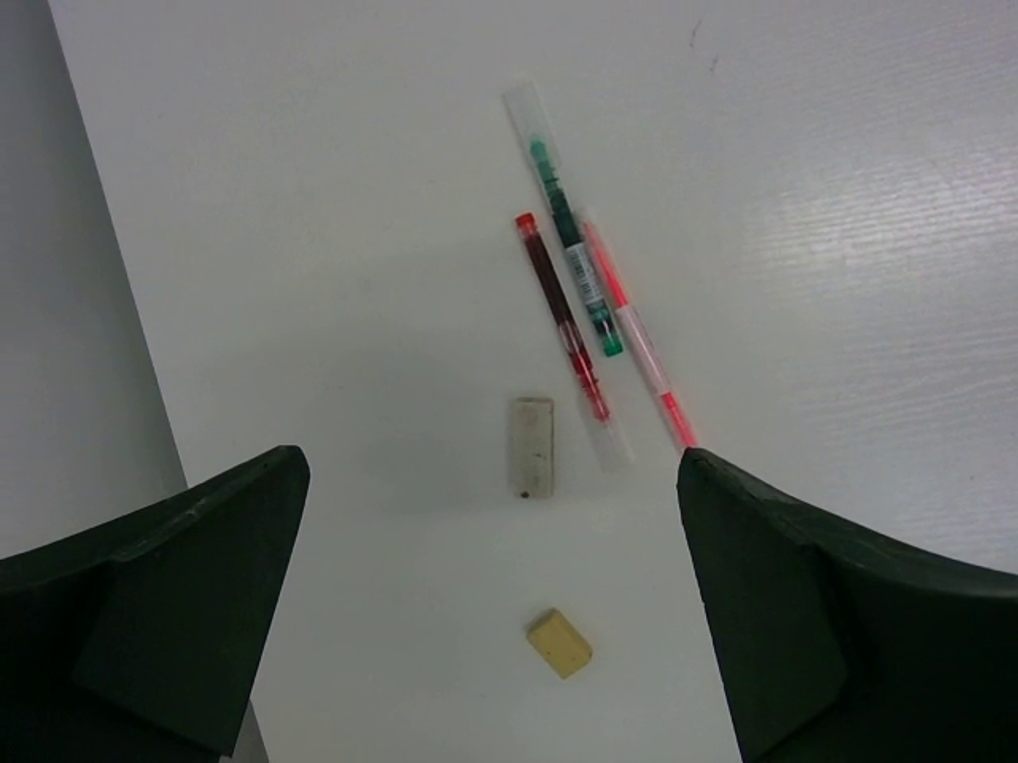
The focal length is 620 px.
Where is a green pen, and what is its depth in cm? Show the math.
Position in the image: (528, 115)
Edge pixels: (517, 87), (617, 353)
Apparent size = sqrt((617 - 517)^2 + (353 - 87)^2) = 284 px
Actual size: about 14.0 cm
Depth = focal length * actual size / apparent size = 620 * 14.0 / 284 = 30.6 cm
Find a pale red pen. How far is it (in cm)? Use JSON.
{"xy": [679, 429], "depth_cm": 31.3}
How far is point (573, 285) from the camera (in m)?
0.31
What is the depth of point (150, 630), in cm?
8.7
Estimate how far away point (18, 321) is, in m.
0.40
